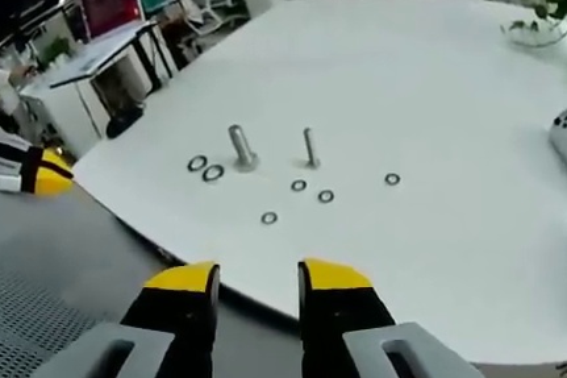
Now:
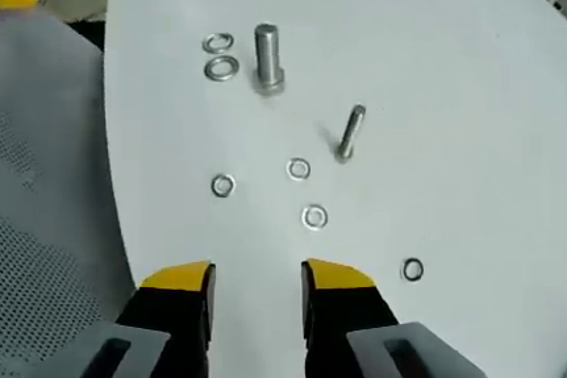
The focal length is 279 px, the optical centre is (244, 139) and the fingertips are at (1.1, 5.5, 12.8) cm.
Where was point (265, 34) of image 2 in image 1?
[235, 132]
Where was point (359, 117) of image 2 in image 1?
[310, 135]
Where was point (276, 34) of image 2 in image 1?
[240, 129]
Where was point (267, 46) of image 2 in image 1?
[239, 138]
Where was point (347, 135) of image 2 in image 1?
[310, 152]
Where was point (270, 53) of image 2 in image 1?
[242, 142]
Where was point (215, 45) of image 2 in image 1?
[196, 165]
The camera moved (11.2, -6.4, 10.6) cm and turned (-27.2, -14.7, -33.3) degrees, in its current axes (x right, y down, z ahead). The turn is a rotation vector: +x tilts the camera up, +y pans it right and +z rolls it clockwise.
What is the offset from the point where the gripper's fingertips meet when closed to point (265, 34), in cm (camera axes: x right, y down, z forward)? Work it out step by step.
In image 1: (235, 132)
Lens distortion: small
With the camera's turn undone = (235, 132) rotated by (27.2, 14.7, 33.3) degrees = (358, 10)
Disparity in x = 358 - 265 = 93 px
Pixels from centre = 358 - 244 = 114 px
Depth = (focal length · move right - pixels from centre · move ahead) / disparity = (279 · 11.2 - 114 · 10.6) / 93 = (3124.8 - 1208.4) / 93 = 1916.4 / 93 = 20.6 cm
Right of the camera ≈ 1.6 cm
Down from the camera ≈ -8.1 cm
From the fingertips = (right, down, depth) - fingertips = (1.6, -8.1, 20.6) - (1.1, 5.5, 12.8) = (0.5, -13.6, 7.8) cm
Between the fingers? no
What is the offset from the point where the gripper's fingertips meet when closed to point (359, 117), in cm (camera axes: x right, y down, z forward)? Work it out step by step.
In image 1: (310, 135)
Lens distortion: too large to triangulate
Depth by eye ≈ 16.7 cm
Right of the camera ≈ 7.3 cm
Down from the camera ≈ -1.4 cm
From the fingertips = (right, down, depth) - fingertips = (7.3, -1.4, 16.7) - (1.1, 5.5, 12.8) = (6.2, -6.9, 3.9) cm
Between the fingers? no
